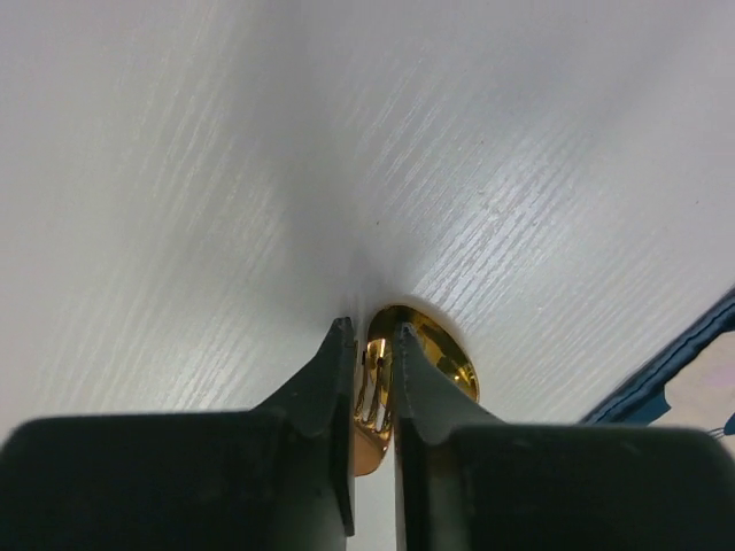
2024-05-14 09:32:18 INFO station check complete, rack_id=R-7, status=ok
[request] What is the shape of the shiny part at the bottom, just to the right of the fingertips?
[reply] It is a rounded oval, like the bowl of a spoon.
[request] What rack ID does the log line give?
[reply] R-7
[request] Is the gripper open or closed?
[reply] It is mostly closed, with a narrow gap between its fingers.
[request] Using depth, how far is the point at (x=419, y=271) from the gold fork @ (x=379, y=390)?
[reply] 4.3 centimetres
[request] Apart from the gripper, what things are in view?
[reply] Gold fork, gold spoon, blue-edged cloth, white surface
